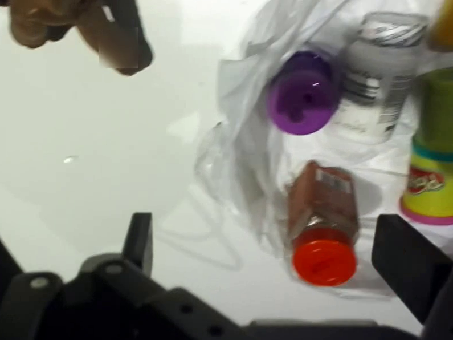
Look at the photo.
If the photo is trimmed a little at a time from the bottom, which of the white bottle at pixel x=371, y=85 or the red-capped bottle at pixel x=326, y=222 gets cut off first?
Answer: the red-capped bottle
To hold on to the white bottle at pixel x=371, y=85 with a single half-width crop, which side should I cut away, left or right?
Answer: left
